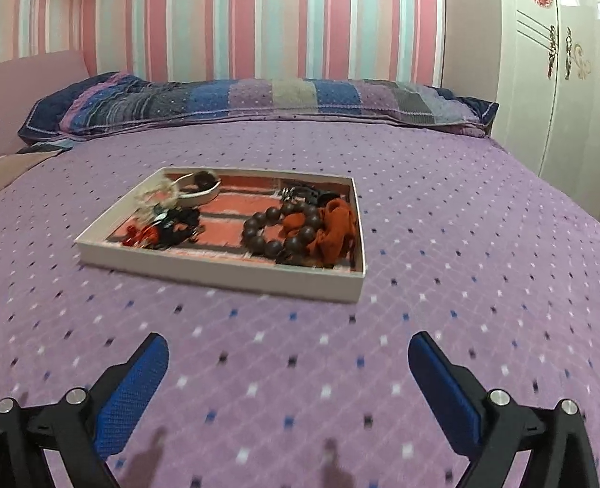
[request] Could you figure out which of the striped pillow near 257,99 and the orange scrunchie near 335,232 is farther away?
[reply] striped pillow
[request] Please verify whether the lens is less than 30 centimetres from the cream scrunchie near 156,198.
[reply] No
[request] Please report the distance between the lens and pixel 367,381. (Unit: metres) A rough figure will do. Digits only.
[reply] 0.20
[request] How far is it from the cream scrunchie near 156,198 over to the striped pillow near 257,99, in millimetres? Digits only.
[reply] 759
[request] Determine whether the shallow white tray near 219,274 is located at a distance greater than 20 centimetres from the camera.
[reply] Yes
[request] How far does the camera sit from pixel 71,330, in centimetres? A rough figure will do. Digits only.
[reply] 21
